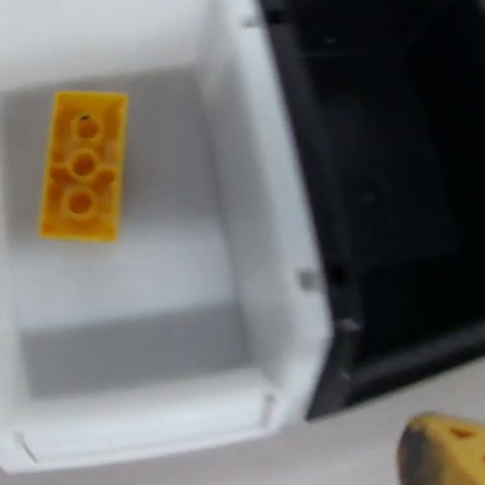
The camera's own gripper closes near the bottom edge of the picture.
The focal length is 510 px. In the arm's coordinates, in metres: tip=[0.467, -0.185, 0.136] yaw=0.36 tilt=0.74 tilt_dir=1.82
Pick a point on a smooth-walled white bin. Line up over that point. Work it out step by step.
Smooth-walled white bin: at (181, 335)
Spot straight below the gripper: (161, 404)
Error right in the image ≈ 0.012 m
Error up in the image ≈ 0.026 m
Image right, in the arm's axes = (cos(yaw), sin(yaw)) = (cos(0.36), sin(0.36)) = (0.936, 0.352)
Image up, in the arm's axes = (-sin(yaw), cos(yaw)) = (-0.352, 0.936)
Move = error right × image right + error up × image up = 0.012 × (0.936, 0.352) + 0.026 × (-0.352, 0.936) = (0.002, 0.029) m
Target = tip + move = (0.467, -0.185) + (0.002, 0.029) = (0.469, -0.156) m
Distance to move = √(0.002² + 0.029²) = 0.029 m
Already lined up (within 0.02 m)? 0.029 ≥ 0.02, so no
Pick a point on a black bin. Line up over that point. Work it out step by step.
Black bin: at (442, 236)
Spot straight below the gripper: (161, 404)
Error right in the image ≈ 0.147 m
Error up in the image ≈ 0.070 m
Image right, in the arm's axes = (cos(yaw), sin(yaw)) = (cos(0.36), sin(0.36)) = (0.936, 0.352)
Image up, in the arm's axes = (-sin(yaw), cos(yaw)) = (-0.352, 0.936)
Move = error right × image right + error up × image up = 0.147 × (0.936, 0.352) + 0.070 × (-0.352, 0.936) = (0.113, 0.117) m
Target = tip + move = (0.467, -0.185) + (0.113, 0.117) = (0.580, -0.068) m
Distance to move = √(0.113² + 0.117²) = 0.163 m
Already lined up (within 0.02 m)? 0.163 ≥ 0.02, so no
